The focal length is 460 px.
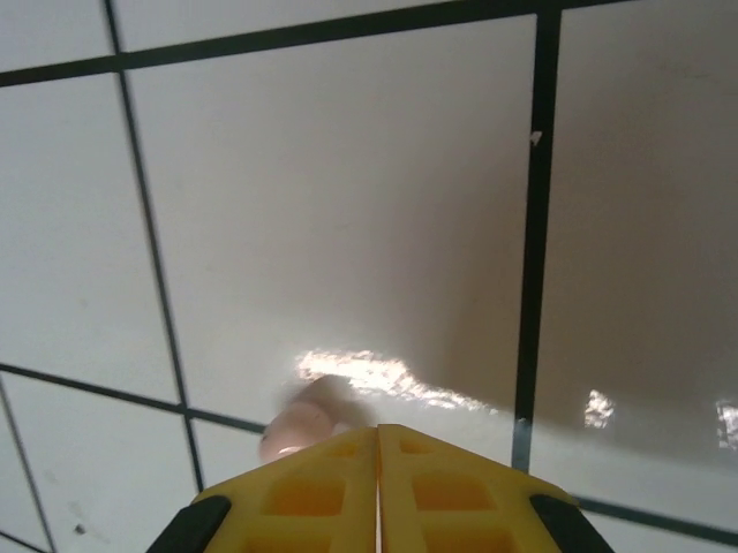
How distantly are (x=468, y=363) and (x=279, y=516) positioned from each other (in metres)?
0.055

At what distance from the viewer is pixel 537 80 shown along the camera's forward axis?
0.259 ft

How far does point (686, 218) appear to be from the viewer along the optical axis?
7.7 cm

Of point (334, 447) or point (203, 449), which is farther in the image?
point (203, 449)

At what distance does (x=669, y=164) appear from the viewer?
75 millimetres

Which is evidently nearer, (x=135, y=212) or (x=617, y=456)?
(x=617, y=456)

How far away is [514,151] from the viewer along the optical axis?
8.4 cm

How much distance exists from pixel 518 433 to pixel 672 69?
75 millimetres

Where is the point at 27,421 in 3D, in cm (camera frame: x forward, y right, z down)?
(18.3, -13.8, 5.7)

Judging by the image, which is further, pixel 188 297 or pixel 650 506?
pixel 188 297

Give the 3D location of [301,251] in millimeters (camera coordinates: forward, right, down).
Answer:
(108, -16, -7)

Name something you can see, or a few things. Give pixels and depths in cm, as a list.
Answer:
- small pale pink plastic earbud (303,424): 11.6 cm

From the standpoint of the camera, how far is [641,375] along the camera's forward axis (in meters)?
0.087

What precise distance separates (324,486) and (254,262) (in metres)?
0.061

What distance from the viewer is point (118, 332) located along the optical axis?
0.470 ft

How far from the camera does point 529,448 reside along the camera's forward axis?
10.1 cm

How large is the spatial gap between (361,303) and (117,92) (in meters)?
0.083

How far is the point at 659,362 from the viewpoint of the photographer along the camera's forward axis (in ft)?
0.279
